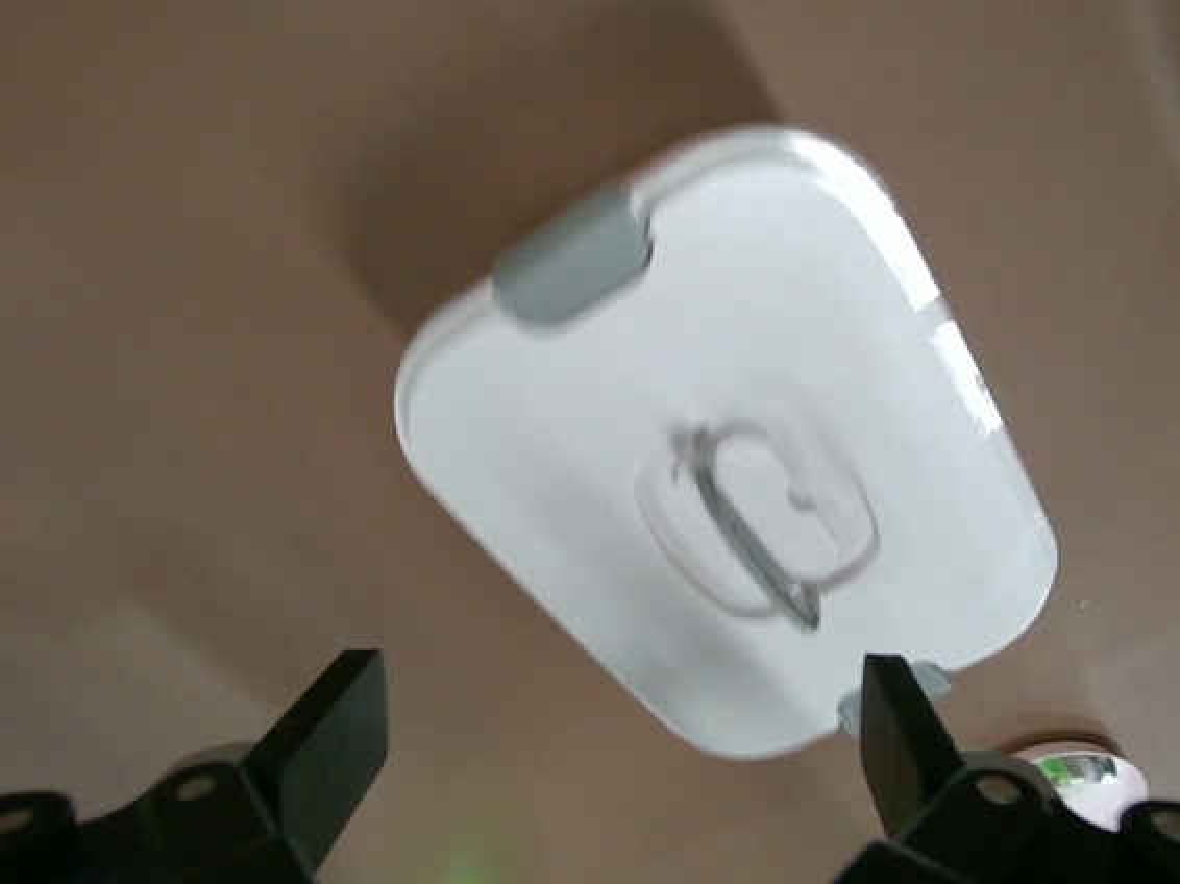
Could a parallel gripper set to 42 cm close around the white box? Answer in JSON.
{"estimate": true}
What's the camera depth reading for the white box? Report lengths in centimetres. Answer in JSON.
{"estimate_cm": 35.4}
